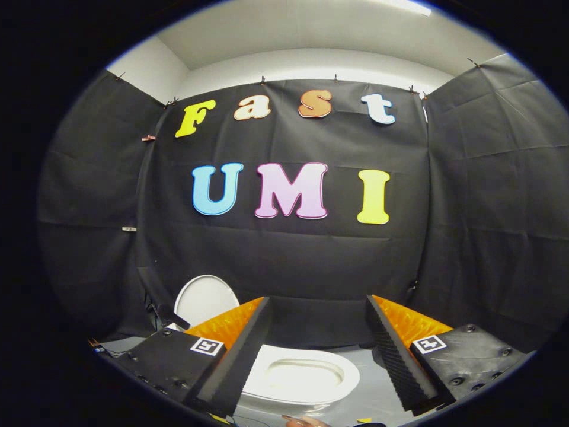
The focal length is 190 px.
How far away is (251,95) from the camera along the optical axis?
3.494ft

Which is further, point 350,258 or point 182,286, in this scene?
point 182,286

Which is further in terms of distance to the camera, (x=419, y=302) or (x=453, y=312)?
(x=419, y=302)

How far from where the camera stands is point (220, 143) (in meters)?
1.033

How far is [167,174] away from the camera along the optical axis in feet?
3.499

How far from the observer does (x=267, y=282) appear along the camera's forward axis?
2.977 feet

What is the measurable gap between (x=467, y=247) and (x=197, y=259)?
4.441ft

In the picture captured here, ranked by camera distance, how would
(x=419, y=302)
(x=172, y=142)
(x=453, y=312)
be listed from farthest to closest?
(x=172, y=142), (x=419, y=302), (x=453, y=312)

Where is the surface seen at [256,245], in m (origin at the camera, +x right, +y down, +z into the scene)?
(-0.137, 0.174, 0.927)

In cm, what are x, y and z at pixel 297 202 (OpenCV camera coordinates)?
(6.2, -6.0, 92.1)

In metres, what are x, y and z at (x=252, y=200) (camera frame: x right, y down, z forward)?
(-0.162, -0.076, 0.953)

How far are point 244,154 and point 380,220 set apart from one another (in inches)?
31.73

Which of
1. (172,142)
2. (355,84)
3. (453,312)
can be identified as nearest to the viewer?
(453,312)

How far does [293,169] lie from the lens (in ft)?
3.095

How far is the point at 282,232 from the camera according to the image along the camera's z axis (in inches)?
35.81

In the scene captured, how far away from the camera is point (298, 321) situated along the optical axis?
868mm

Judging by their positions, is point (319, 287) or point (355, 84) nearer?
point (319, 287)

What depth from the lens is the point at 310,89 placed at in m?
1.011

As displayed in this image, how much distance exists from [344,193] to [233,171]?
0.589m

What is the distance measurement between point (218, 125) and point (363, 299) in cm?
140.9

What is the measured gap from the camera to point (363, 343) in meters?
0.816

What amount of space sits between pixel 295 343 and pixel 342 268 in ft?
1.960

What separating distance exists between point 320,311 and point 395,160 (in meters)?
0.985
